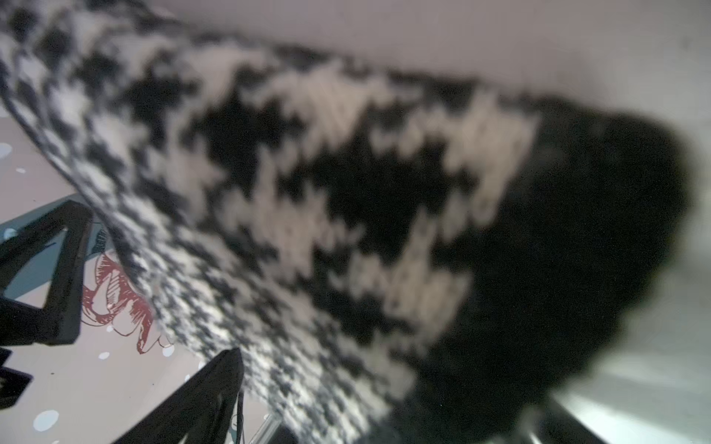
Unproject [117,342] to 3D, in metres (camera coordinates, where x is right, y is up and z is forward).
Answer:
(-0.361, -0.174, 0.377)

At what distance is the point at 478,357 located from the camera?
0.06 m

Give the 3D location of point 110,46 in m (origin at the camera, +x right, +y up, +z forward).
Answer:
(-0.063, 0.041, 0.063)

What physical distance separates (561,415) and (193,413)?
9.8 cm

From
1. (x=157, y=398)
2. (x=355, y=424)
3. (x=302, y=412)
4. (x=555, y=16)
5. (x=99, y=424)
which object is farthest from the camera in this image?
(x=157, y=398)

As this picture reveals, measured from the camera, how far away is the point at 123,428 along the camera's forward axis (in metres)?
0.38

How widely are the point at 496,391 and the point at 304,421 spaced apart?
0.11m

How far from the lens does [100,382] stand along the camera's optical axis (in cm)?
35.6

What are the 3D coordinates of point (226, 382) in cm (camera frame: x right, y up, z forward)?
(-4.5, -5.3, 8.6)

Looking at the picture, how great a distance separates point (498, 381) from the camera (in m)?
0.06

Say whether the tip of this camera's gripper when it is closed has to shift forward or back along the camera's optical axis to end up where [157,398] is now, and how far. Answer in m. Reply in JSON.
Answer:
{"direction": "forward", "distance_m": 0.323}

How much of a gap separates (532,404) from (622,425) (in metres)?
0.04

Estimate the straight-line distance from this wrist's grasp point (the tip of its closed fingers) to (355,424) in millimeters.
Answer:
30

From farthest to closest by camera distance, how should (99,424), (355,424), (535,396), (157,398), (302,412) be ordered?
(157,398) → (99,424) → (302,412) → (355,424) → (535,396)

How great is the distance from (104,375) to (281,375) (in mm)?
436

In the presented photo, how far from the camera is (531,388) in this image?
0.06 m

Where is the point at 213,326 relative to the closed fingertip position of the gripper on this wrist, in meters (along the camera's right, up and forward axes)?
(-0.072, 0.001, 0.029)

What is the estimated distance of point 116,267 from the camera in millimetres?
380

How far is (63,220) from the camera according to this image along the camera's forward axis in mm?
138

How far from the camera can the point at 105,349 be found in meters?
0.36

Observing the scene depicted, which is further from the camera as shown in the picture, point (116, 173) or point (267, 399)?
point (267, 399)

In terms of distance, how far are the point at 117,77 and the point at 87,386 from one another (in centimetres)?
48.7

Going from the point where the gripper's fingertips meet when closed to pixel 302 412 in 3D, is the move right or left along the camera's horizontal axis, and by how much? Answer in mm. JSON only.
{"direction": "left", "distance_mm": 28}

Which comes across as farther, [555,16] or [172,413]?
[172,413]

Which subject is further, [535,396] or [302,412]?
[302,412]

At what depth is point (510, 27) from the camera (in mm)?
46
